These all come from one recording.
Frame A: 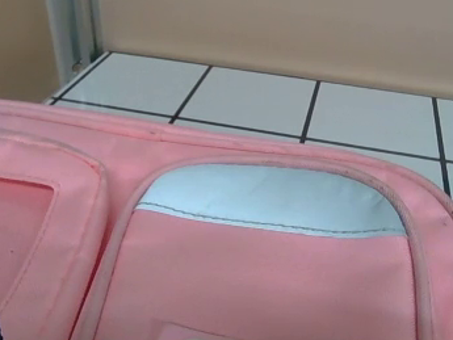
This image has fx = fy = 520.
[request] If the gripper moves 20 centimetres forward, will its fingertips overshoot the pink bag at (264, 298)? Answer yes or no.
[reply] Yes
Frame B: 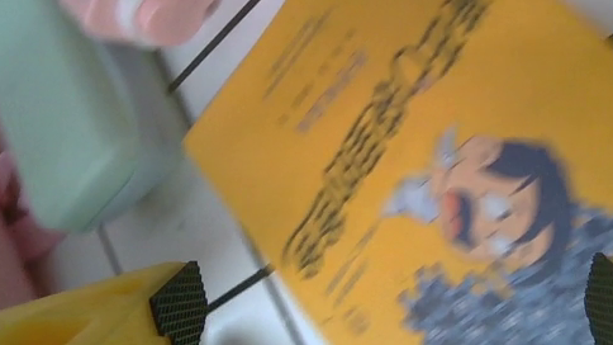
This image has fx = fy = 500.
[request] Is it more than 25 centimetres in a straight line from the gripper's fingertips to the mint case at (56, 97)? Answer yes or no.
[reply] No
